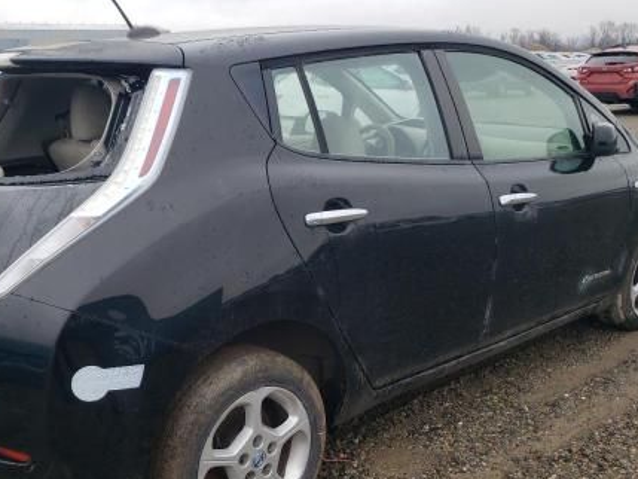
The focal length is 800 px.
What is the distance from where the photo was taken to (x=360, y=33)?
3.02 m

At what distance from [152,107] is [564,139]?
2151mm

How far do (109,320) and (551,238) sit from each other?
2.08m

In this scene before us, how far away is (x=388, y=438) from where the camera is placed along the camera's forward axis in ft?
10.6

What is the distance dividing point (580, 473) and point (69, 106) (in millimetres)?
2316

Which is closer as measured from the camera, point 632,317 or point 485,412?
point 485,412

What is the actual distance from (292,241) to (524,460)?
1347mm

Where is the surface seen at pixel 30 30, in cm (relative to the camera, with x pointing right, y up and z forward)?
(-1793, 1299, 4927)

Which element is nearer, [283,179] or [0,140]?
[283,179]

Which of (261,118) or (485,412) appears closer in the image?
(261,118)

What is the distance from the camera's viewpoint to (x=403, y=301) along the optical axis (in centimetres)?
283

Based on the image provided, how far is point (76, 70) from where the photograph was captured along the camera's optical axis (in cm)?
254

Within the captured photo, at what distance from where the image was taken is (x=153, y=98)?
2.38 metres

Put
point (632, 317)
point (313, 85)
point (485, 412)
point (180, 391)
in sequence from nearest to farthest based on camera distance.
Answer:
point (180, 391), point (313, 85), point (485, 412), point (632, 317)

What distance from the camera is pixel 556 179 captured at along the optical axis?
353cm

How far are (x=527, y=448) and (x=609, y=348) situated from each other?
126cm

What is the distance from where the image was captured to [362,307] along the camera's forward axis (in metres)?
2.68

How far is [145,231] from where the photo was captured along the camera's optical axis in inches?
85.0

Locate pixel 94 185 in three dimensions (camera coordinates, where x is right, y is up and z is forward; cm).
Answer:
(-64, 16, 227)

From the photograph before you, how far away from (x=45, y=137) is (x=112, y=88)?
0.70 metres

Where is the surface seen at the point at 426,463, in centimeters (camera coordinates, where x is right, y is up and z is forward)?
(41, -85, 304)

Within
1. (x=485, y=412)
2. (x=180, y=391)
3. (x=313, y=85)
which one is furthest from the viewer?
(x=485, y=412)

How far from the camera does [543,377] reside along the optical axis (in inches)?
151
